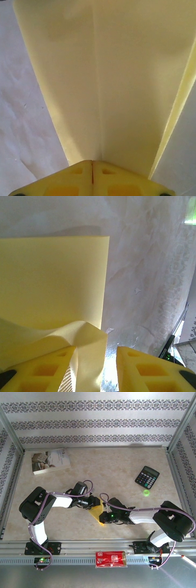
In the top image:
Distance of the surface at (134, 3) relative to the yellow paper at (133, 68) (cm)?
2.3
For the surface at (70, 143) and the surface at (178, 184), which is farther from the camera?
surface at (70, 143)
Taking 9.3 centimetres as the threshold, is the surface at (134, 3) beyond it from the camera? Reply YES or NO.
NO
Tell me whether the surface at (179, 19) is closer to the camera than the surface at (65, 106). Reply YES or NO.
YES
Does the gap between the lens and the yellow paper at (133, 68) exceed 10 centimetres? Reply YES or NO.
NO
Distance of the surface at (142, 53) from the lens (cm)?
7.4
What's the depth to the surface at (142, 27) (cm)?
7.2
